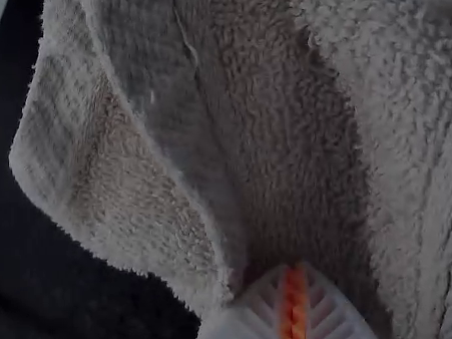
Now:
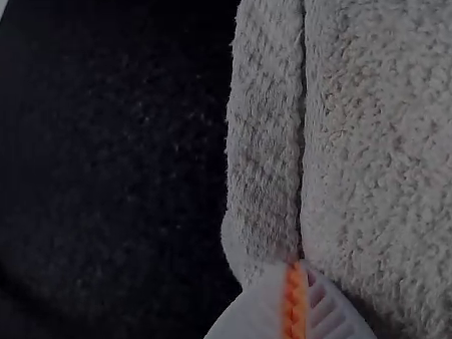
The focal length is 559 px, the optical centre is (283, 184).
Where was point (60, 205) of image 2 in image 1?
[37, 229]
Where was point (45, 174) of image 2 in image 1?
[25, 207]
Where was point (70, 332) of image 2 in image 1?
[50, 328]
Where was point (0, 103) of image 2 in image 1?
out of view
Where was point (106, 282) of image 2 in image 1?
[73, 280]
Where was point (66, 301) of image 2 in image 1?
[46, 303]
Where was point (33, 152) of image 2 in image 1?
[14, 192]
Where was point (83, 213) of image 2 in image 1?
[54, 231]
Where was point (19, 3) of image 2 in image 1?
out of view
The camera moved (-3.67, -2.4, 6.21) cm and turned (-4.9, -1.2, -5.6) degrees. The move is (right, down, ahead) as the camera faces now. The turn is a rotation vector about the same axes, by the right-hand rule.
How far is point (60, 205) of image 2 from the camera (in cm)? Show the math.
In image 1: (37, 229)
Lens distortion: too large to triangulate
Depth by eye ~ 25.8 cm
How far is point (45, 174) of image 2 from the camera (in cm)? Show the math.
In image 1: (25, 207)
Lens distortion: too large to triangulate
Depth by eye ~ 27.6 cm
